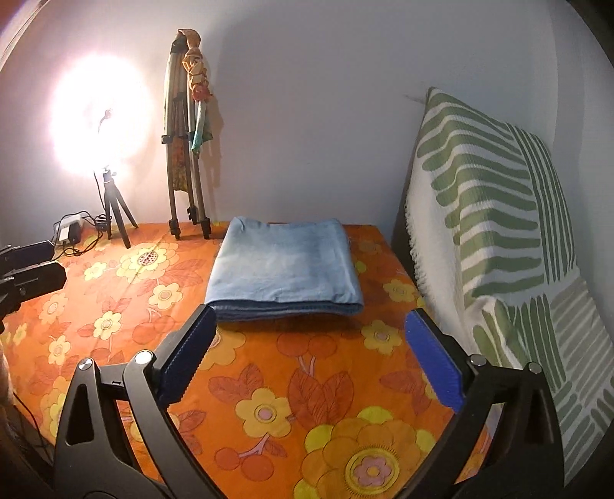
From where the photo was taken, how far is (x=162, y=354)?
0.226ft

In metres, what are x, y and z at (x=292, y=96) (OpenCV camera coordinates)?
(-0.036, -0.356, 0.481)

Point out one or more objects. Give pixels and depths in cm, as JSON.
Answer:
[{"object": "pants", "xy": [284, 264], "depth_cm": 43.5}, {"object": "orange flowered bedspread", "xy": [318, 407], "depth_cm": 24.5}, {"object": "striped green pillow", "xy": [491, 200], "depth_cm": 32.9}]

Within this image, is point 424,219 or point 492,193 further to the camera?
point 424,219

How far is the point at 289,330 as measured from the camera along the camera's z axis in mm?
350

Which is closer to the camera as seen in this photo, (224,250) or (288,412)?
(288,412)

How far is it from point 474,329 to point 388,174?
44.8cm

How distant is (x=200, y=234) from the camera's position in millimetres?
581

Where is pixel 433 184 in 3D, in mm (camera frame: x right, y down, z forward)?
(277, -140, 462)

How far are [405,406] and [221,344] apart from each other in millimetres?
273

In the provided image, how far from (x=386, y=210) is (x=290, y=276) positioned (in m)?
0.391

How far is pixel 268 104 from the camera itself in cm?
49.0

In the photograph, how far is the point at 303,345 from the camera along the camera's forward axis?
328 mm

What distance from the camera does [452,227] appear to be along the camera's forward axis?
0.421m

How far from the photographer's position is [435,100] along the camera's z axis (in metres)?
0.421

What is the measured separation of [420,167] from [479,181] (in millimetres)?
171

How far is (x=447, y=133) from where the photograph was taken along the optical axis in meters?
0.406

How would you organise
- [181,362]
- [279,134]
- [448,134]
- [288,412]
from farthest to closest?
[279,134] > [448,134] > [288,412] > [181,362]
